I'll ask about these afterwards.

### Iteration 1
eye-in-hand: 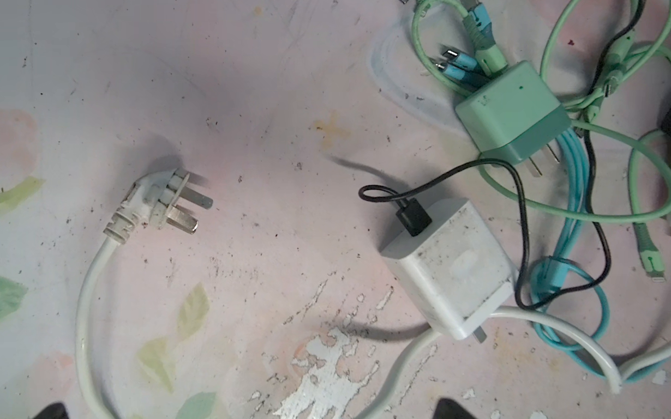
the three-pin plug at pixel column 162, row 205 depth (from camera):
19.2 cm
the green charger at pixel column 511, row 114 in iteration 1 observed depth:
24.8 cm
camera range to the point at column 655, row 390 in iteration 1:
32.0 cm

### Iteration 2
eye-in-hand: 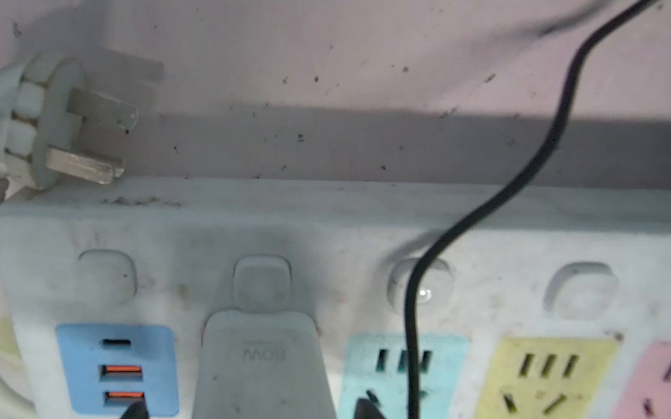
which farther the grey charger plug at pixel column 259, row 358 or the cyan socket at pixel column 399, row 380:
the cyan socket

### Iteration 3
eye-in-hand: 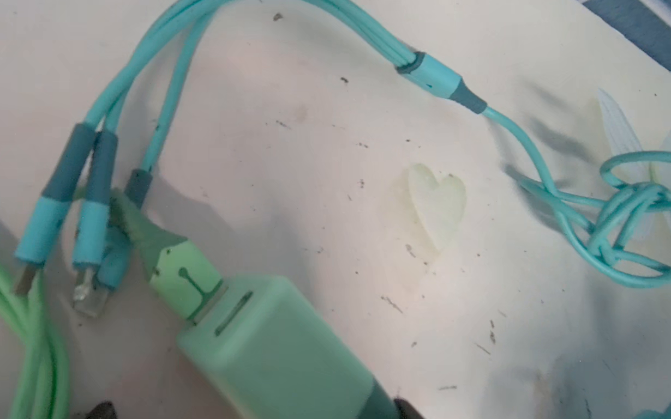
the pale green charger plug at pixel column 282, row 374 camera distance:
7.7 cm

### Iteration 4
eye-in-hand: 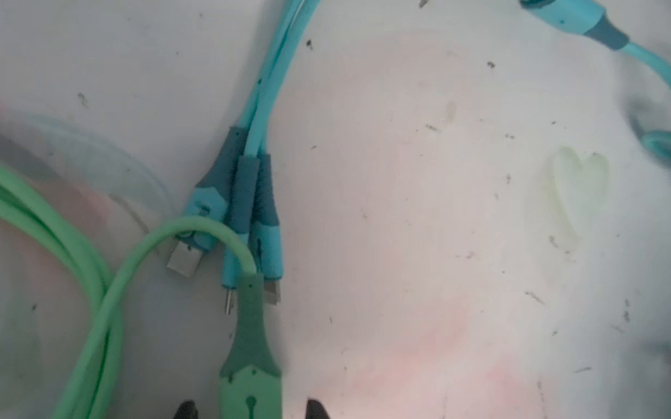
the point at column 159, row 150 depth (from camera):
8.9 cm
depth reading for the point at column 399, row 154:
13.0 cm
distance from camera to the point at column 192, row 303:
9.4 cm
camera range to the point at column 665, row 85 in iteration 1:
33.0 cm

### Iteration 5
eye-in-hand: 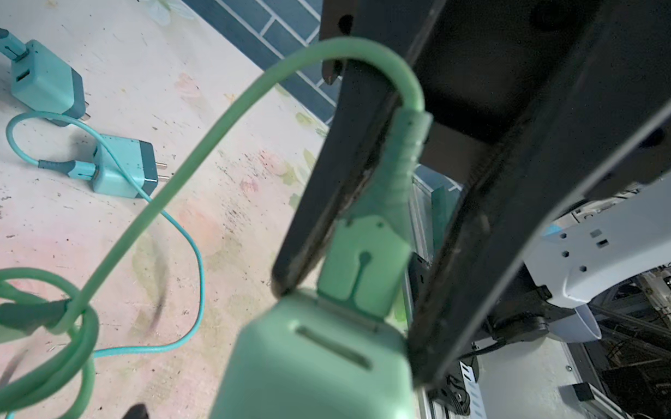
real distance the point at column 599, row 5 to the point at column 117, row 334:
26.1 cm
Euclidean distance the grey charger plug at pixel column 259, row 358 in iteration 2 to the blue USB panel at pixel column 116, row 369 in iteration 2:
5.2 cm
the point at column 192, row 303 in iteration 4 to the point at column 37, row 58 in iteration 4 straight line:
7.0 cm
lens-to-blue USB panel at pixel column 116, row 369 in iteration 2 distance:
10.0 cm
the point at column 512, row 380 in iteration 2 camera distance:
12.4 cm
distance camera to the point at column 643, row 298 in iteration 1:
31.9 cm
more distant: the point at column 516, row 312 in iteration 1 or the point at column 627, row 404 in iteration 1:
the point at column 627, row 404 in iteration 1
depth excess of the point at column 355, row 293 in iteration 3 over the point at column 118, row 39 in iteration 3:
3.9 cm
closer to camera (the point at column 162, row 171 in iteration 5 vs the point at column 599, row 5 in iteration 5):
the point at column 599, row 5 in iteration 5
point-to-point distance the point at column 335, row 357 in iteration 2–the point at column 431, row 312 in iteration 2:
2.9 cm
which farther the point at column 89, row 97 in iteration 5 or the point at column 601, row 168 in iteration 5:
the point at column 89, row 97 in iteration 5
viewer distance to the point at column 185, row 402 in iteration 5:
23.5 cm
